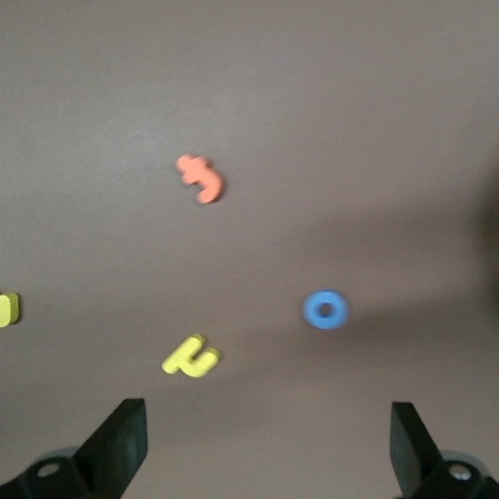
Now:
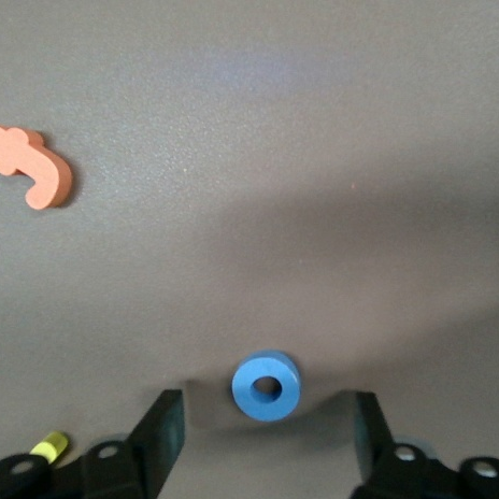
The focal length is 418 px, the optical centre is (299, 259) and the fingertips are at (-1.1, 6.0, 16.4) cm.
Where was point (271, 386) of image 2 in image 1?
[328, 308]
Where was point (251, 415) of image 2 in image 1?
[314, 325]
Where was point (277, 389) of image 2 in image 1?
[332, 310]
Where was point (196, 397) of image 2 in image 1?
[282, 314]
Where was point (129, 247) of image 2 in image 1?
[251, 227]
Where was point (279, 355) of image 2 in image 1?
[333, 292]
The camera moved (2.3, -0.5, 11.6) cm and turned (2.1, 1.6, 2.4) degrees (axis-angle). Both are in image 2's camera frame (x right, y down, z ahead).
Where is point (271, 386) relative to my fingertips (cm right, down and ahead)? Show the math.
Match in image 1: (328, 308)
Lens distortion: small
Without the rotation = (328, 308) rotated by (-2.1, -1.6, -2.4) degrees = (319, 322)
Parallax in y = 322 - 386 = -64 px
Pixels from centre = 322 - 259 = 63 px
Depth = (focal length * move down - pixels from centre * move ahead) / parallax = (418 * (-0.5) - 63 * 11.6) / (-64) = (-209 - 730.8) / (-64) = -939.8 / (-64) = 14.7 cm
Right of the camera = (x - centre x) * depth / focal length = (271 - 299) * 14.7 / 418 = -1.0 cm
Down from the camera = (y - centre y) * depth / focal length = (386 - 259) * 14.7 / 418 = 4.5 cm
Offset = (right, down, depth) - fingertips = (-1.0, 4.5, 14.7) - (-1.1, 6.0, 16.4) = (0.1, -1.5, -1.7) cm
Between the fingers? maybe
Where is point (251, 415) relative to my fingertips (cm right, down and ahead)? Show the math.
Match in image 1: (314, 325)
Lens distortion: small
Without the rotation = (314, 325) rotated by (-2.1, -1.6, -2.4) degrees = (305, 340)
Parallax in y = 340 - 415 = -75 px
Pixels from centre = 340 - 259 = 81 px
Depth = (focal length * move down - pixels from centre * move ahead) / parallax = (418 * (-0.5) - 81 * 11.6) / (-75) = (-209 - 939.6) / (-75) = -1148.6 / (-75) = 15.3 cm
Right of the camera = (x - centre x) * depth / focal length = (251 - 299) * 15.3 / 418 = -1.8 cm
Down from the camera = (y - centre y) * depth / focal length = (415 - 259) * 15.3 / 418 = 5.7 cm
Offset = (right, down, depth) - fingertips = (-1.8, 5.7, 15.3) - (-1.1, 6.0, 16.4) = (-0.7, -0.3, -1.1) cm
Between the fingers? yes
